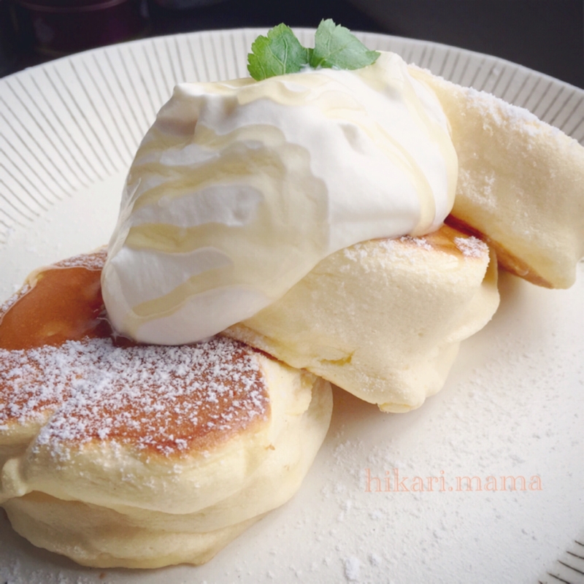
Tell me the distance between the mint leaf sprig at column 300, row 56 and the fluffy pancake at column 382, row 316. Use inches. About 3.0 inches.
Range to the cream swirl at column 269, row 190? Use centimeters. About 23.1 centimeters.
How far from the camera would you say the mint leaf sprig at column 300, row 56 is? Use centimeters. About 25.5 centimeters.
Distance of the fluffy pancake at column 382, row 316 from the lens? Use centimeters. About 24.5 centimeters.
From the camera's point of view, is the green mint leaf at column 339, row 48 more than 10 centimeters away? Yes.
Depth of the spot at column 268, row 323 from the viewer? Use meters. About 0.248 meters.
